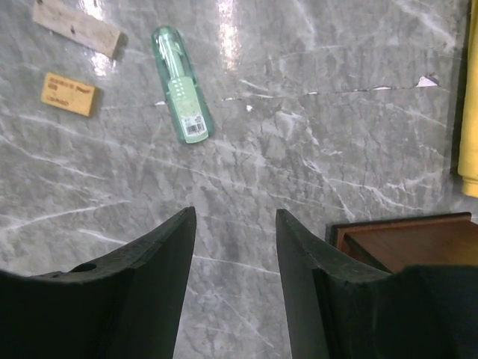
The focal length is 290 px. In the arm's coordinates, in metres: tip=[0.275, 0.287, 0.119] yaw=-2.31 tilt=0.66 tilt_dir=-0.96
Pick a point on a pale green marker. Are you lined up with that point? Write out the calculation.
Pale green marker: pixel (184, 99)
Spot straight below the gripper: (218, 170)
Gap right in the image ~ -0.025 m
Gap up in the image ~ 0.058 m
Image right, in the arm's axes = (cos(yaw), sin(yaw)) = (cos(-2.31), sin(-2.31)) = (-0.674, -0.739)
Image up, in the arm's axes = (-sin(yaw), cos(yaw)) = (0.739, -0.674)
Move = gap right * image right + gap up * image up = -0.025 * (-0.674, -0.739) + 0.058 * (0.739, -0.674) = (0.060, -0.021) m
Target = tip + move = (0.275, 0.287) + (0.060, -0.021) = (0.335, 0.266) m
Length of the move = sqrt(0.060**2 + (-0.021)**2) = 0.064 m
Lined up (within 0.02 m)? 0.064 >= 0.02, so no
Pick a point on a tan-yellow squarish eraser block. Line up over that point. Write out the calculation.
Tan-yellow squarish eraser block: pixel (63, 93)
Spot straight below the gripper: (218, 170)
Gap right in the image ~ -0.109 m
Gap up in the image ~ 0.063 m
Image right, in the arm's axes = (cos(yaw), sin(yaw)) = (cos(-2.31), sin(-2.31)) = (-0.674, -0.739)
Image up, in the arm's axes = (-sin(yaw), cos(yaw)) = (0.739, -0.674)
Move = gap right * image right + gap up * image up = -0.109 * (-0.674, -0.739) + 0.063 * (0.739, -0.674) = (0.120, 0.038) m
Target = tip + move = (0.275, 0.287) + (0.120, 0.038) = (0.395, 0.325) m
Length of the move = sqrt(0.120**2 + 0.038**2) = 0.126 m
Lined up already (within 0.02 m)? 0.126 >= 0.02, so no
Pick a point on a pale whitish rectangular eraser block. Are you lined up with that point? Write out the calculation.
Pale whitish rectangular eraser block: pixel (78, 26)
Spot straight below the gripper: (218, 170)
Gap right in the image ~ -0.094 m
Gap up in the image ~ 0.106 m
Image right, in the arm's axes = (cos(yaw), sin(yaw)) = (cos(-2.31), sin(-2.31)) = (-0.674, -0.739)
Image up, in the arm's axes = (-sin(yaw), cos(yaw)) = (0.739, -0.674)
Move = gap right * image right + gap up * image up = -0.094 * (-0.674, -0.739) + 0.106 * (0.739, -0.674) = (0.142, -0.002) m
Target = tip + move = (0.275, 0.287) + (0.142, -0.002) = (0.417, 0.285) m
Length of the move = sqrt(0.142**2 + (-0.002)**2) = 0.142 m
Lined up (within 0.02 m)? 0.142 >= 0.02, so no
